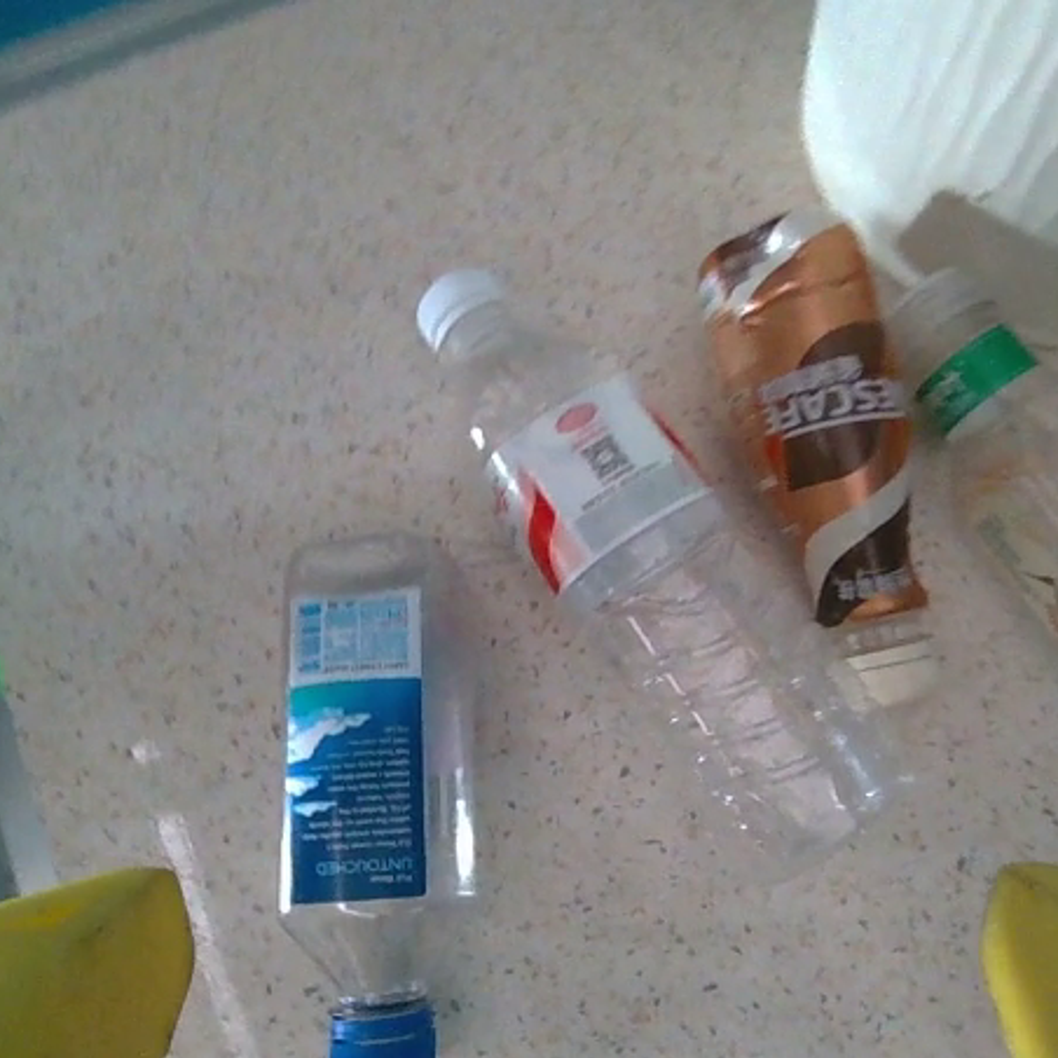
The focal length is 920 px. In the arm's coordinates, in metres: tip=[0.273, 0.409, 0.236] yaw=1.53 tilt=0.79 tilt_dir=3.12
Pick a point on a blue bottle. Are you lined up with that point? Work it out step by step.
Blue bottle: pixel (375, 808)
Spot straight below the gripper: (592, 891)
Gap right in the image: about -0.061 m
Gap up in the image: about 0.023 m
Image right, in the arm's axes = (cos(yaw), sin(yaw)) = (cos(1.53), sin(1.53)) = (0.041, 0.999)
Image up, in the arm's axes = (-sin(yaw), cos(yaw)) = (-0.999, 0.041)
Move = gap right * image right + gap up * image up = -0.061 * (0.041, 0.999) + 0.023 * (-0.999, 0.041) = (-0.025, -0.060) m
New position = tip + move = (0.273, 0.409) + (-0.025, -0.060) = (0.248, 0.349) m
Length of the move = sqrt((-0.025)^2 + (-0.060)^2) = 0.065 m
Lined up (within 0.02 m)? 0.065 >= 0.02, so no
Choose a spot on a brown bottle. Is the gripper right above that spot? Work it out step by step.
Brown bottle: pixel (825, 481)
Spot straight below the gripper: (592, 891)
Gap right in the image: about 0.075 m
Gap up in the image: about 0.123 m
Image right, in the arm's axes = (cos(yaw), sin(yaw)) = (cos(1.53), sin(1.53)) = (0.041, 0.999)
Image up, in the arm's axes = (-sin(yaw), cos(yaw)) = (-0.999, 0.041)
Move = gap right * image right + gap up * image up = 0.075 * (0.041, 0.999) + 0.123 * (-0.999, 0.041) = (-0.120, 0.080) m
New position = tip + move = (0.273, 0.409) + (-0.120, 0.080) = (0.153, 0.489) m
Length of the move = sqrt((-0.120)^2 + 0.080^2) = 0.144 m
Lined up (within 0.02 m)? 0.144 >= 0.02, so no
